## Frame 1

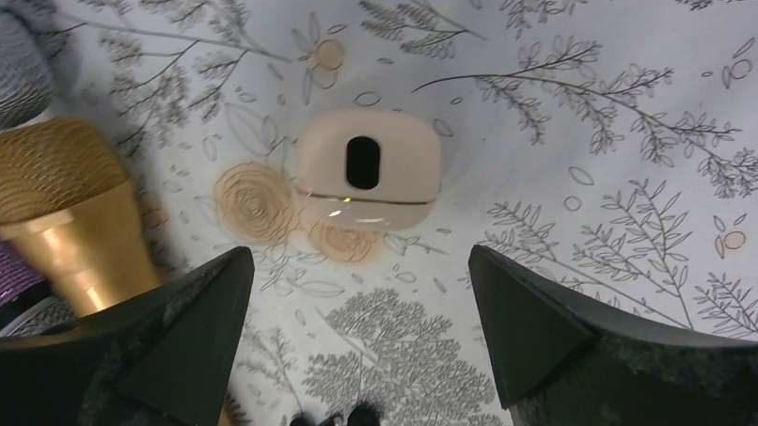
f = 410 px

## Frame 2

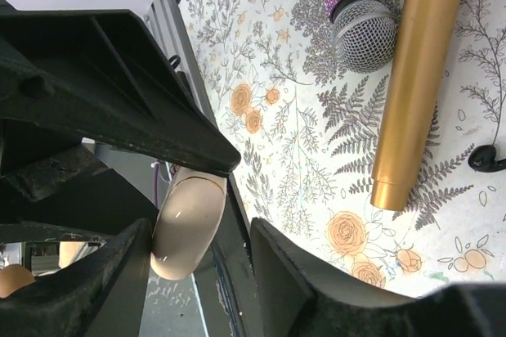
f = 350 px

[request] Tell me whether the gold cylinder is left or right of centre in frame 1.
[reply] left
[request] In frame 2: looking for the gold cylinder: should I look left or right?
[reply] right
